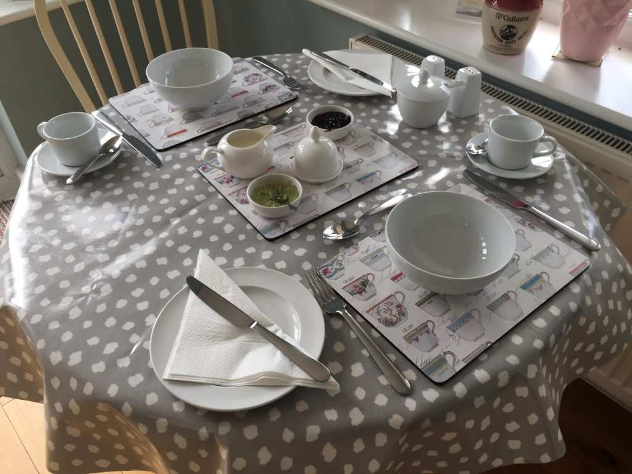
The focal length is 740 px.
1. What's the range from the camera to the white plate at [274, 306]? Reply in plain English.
From the viewpoint of this photo, the white plate at [274, 306] is 88.3 centimetres away.
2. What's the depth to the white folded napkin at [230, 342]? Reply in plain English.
Measured from the camera, the white folded napkin at [230, 342] is 84.3 centimetres away.
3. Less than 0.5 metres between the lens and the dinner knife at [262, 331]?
No
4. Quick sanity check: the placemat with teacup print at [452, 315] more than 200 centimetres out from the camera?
No
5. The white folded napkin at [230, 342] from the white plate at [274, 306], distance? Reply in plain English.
The straight-line distance between the white folded napkin at [230, 342] and the white plate at [274, 306] is 7.3 centimetres.
